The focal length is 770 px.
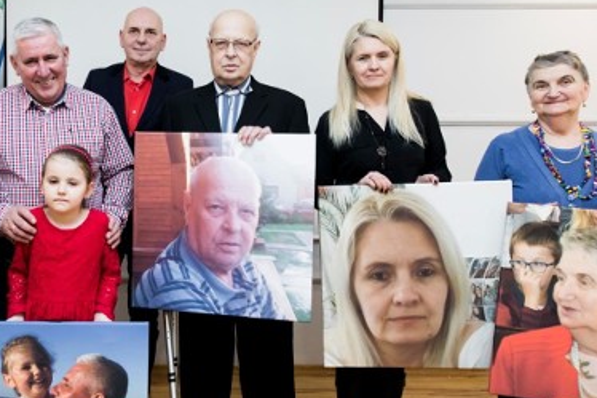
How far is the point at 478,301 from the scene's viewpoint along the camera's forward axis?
247cm

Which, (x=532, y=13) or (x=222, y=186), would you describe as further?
(x=532, y=13)

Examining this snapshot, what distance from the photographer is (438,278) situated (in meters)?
2.46

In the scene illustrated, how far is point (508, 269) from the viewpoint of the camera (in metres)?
2.39

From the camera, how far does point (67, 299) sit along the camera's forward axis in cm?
215

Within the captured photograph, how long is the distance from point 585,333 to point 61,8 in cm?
305

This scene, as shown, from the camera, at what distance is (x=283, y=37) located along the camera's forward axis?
417 cm

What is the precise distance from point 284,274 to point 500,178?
0.76 m

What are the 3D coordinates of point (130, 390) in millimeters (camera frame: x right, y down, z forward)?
(-474, 540, 2109)

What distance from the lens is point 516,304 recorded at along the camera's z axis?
2.38 m

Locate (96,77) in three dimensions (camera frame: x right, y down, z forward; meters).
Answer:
(-0.85, -0.51, 3.17)

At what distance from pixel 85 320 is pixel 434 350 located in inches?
43.4

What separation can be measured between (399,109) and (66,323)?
1.25 m

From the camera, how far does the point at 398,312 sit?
96.9 inches

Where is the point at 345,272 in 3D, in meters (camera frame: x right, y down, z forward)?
(0.15, 0.24, 2.47)

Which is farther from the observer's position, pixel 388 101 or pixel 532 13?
pixel 532 13

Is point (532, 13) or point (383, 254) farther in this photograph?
point (532, 13)

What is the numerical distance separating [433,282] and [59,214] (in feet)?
3.85

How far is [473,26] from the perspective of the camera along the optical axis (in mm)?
4279

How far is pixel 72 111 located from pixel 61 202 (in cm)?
39

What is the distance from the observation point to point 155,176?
2307 mm
